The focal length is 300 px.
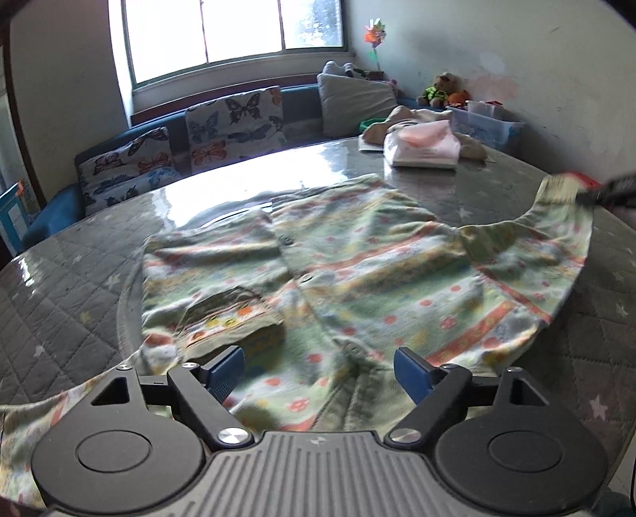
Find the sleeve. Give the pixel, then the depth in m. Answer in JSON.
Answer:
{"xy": [557, 238], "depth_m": 0.269}

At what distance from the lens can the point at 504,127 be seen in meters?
1.195

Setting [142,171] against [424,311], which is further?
[142,171]

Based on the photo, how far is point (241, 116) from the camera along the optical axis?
154.1 centimetres

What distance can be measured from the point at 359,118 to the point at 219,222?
177.1 centimetres

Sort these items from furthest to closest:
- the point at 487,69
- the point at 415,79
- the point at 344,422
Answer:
the point at 415,79 > the point at 487,69 > the point at 344,422

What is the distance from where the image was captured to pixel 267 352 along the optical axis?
0.198 metres

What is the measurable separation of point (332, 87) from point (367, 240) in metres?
1.876

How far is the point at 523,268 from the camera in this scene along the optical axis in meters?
0.245

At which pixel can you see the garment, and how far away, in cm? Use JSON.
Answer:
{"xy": [338, 278], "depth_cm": 25.3}

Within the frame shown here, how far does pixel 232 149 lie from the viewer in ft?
5.153

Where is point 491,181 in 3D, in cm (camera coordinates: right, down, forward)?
(29.0, -16.4, 41.9)

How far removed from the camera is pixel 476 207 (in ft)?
1.152

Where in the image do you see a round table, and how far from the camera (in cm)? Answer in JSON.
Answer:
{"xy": [71, 278], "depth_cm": 30.5}

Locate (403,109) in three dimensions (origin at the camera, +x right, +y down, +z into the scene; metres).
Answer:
(0.199, -0.400, 0.597)

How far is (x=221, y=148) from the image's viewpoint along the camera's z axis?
1553 mm

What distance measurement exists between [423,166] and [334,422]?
0.434m

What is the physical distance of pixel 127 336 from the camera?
22.5 cm

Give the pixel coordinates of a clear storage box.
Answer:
[487, 123]

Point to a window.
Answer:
[235, 31]

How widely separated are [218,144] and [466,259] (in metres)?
1.675
